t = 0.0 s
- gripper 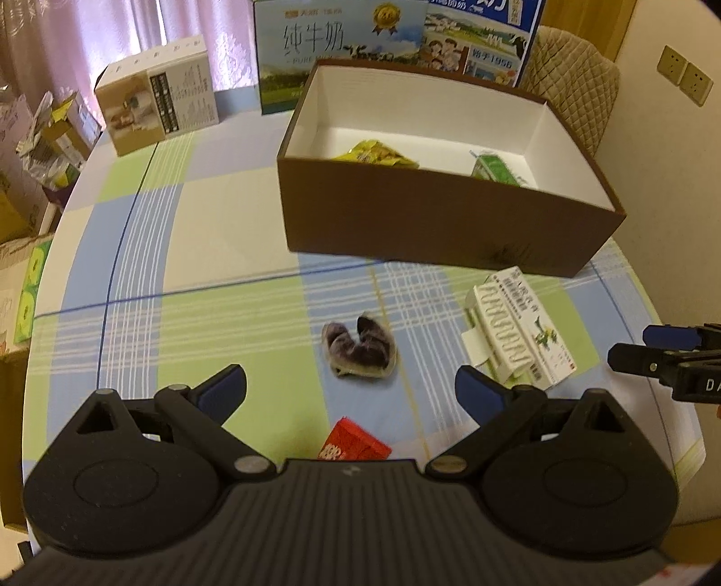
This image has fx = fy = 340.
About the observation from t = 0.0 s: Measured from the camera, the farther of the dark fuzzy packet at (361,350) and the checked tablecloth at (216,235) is the checked tablecloth.
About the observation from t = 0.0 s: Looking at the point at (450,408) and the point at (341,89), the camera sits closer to the point at (450,408).
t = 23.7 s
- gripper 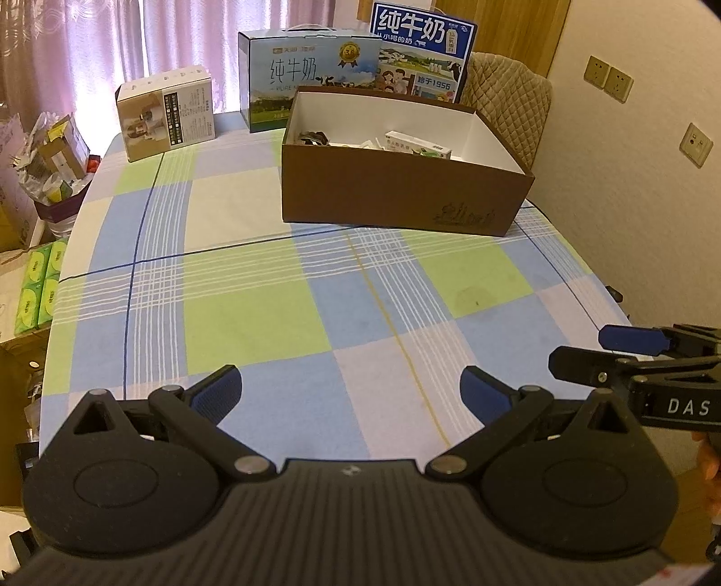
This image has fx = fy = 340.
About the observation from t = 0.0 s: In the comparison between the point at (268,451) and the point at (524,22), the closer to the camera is the point at (268,451).
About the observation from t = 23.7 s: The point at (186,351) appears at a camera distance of 31.2 cm.
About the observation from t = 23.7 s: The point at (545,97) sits 83.9 cm from the camera.
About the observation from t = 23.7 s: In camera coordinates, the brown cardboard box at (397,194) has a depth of 42.2 cm.
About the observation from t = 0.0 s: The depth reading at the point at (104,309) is 29.1 cm.
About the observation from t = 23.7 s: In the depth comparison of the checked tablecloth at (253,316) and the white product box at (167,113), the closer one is the checked tablecloth.
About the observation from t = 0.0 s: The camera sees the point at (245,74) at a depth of 121.0 cm.
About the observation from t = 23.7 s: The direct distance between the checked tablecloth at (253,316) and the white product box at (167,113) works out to 43.9 cm.
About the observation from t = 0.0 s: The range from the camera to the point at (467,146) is 47.2 cm.
